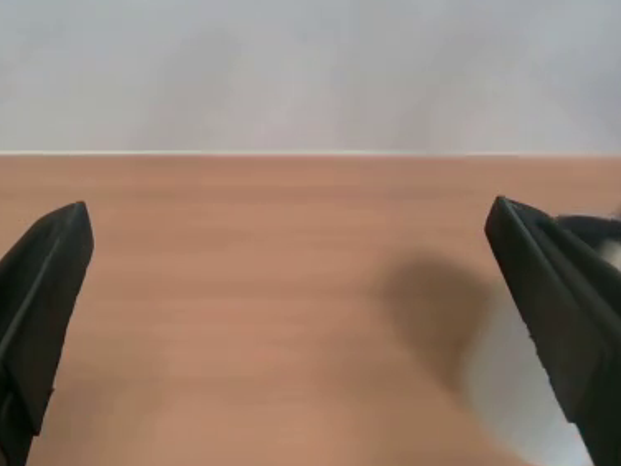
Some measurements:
Find the depth of the point at (172, 123).
[A] 0.906m [B] 0.623m
Answer: [A]
I want to know how far the point at (134, 28) is from the camera.
[A] 3.822m [B] 0.796m [C] 1.343m [D] 2.265m
Answer: [B]
Let me check the distance from the point at (304, 19) to the point at (134, 28).
[A] 0.262m [B] 0.514m
Answer: [A]
Find the depth of the point at (507, 405).
[A] 0.538m [B] 0.295m
Answer: [A]
From this vantage point, how far off is the point at (402, 332)?
[A] 0.414m [B] 0.671m
Answer: [B]
So how far away from us is the point at (139, 177) in this picture?
[A] 0.866m [B] 0.405m [C] 0.189m
Answer: [A]
